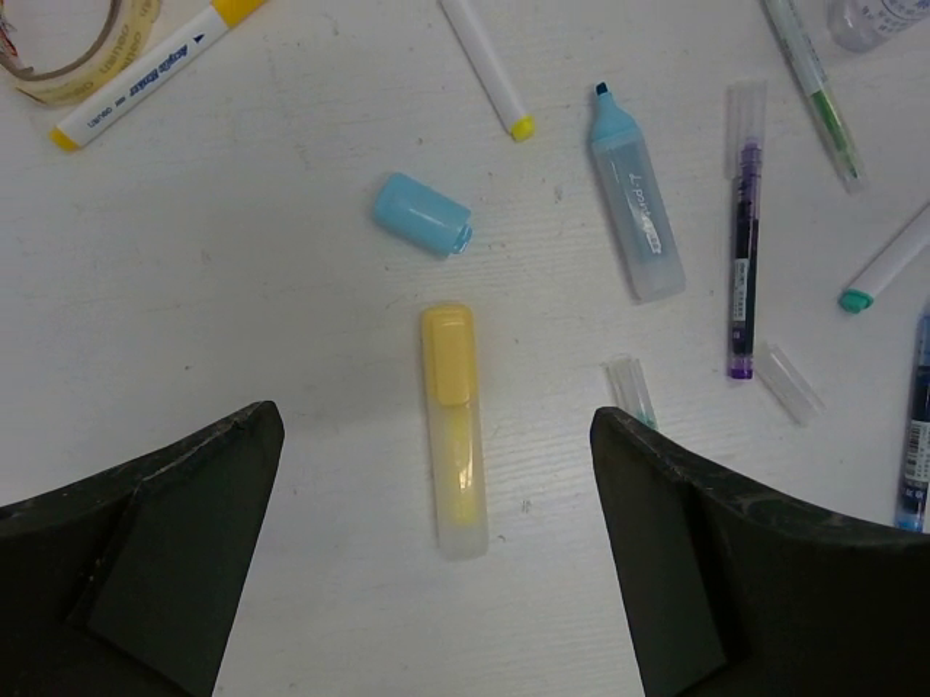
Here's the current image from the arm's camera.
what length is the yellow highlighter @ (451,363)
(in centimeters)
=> approximately 12.1 cm
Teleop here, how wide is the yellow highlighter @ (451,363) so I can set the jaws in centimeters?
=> approximately 2.3 cm
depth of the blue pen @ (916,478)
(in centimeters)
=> approximately 28.3 cm
